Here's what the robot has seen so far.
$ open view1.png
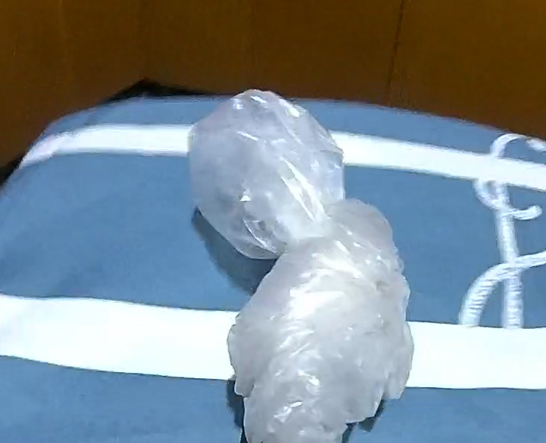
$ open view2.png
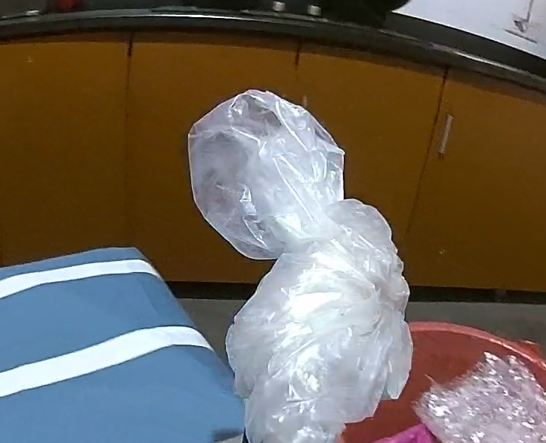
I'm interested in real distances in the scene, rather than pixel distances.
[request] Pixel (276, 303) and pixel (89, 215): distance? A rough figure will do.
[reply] 1112 mm
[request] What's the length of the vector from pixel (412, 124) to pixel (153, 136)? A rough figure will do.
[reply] 636 mm
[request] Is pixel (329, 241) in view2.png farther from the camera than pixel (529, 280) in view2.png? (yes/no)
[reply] No
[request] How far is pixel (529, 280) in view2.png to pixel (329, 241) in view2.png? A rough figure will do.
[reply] 1545 mm
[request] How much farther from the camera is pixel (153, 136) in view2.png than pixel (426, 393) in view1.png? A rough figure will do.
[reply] 925 mm
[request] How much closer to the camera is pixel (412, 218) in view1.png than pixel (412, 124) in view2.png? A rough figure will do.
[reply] 915 mm
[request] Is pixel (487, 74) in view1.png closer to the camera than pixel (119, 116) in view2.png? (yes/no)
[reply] Yes
